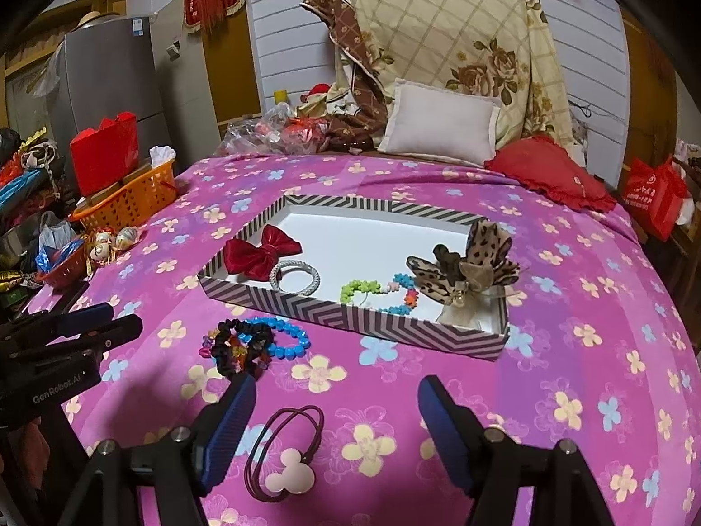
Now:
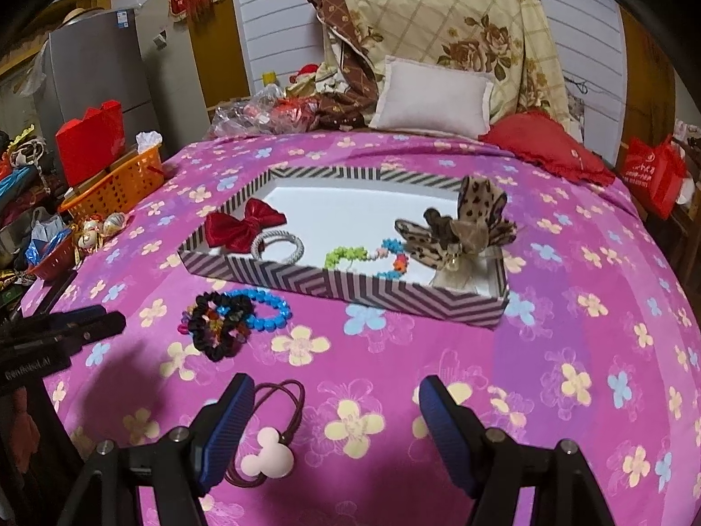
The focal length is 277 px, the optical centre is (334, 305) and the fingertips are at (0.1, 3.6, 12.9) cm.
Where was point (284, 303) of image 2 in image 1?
[303, 333]
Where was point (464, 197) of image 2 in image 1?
[472, 240]
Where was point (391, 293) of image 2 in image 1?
[403, 329]
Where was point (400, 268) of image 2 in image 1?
[410, 303]
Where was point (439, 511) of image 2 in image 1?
[443, 522]
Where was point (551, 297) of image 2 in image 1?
[549, 329]
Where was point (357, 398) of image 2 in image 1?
[371, 423]
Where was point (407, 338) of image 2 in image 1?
[416, 369]
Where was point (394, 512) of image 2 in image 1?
[403, 523]
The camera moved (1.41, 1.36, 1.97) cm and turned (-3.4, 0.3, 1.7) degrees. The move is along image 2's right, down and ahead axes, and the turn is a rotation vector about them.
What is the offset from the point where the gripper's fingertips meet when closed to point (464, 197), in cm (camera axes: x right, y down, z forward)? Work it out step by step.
In image 1: (472, 240)
Lens distortion: too large to triangulate
Estimated depth ≈ 19.2 cm
Right of the camera ≈ 10.4 cm
Down from the camera ≈ -8.6 cm
From the fingertips = (right, down, depth) - fingertips = (10.4, -8.6, 19.2) - (0.1, 3.6, 12.9) = (10.3, -12.2, 6.3) cm
Between the fingers? no
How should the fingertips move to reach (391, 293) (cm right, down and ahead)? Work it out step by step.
In image 1: (403, 329)
Lens distortion: too large to triangulate
Estimated depth ≈ 21.1 cm
Right of the camera = (x - centre x) · depth / focal length = (391 - 334) · 21.1 / 277 = 4.3 cm
Down from the camera = (y - centre y) · depth / focal length = (293 - 305) · 21.1 / 277 = -0.9 cm
From the fingertips = (right, down, depth) - fingertips = (4.3, -0.9, 21.1) - (0.1, 3.6, 12.9) = (4.2, -4.5, 8.2) cm
Between the fingers? no
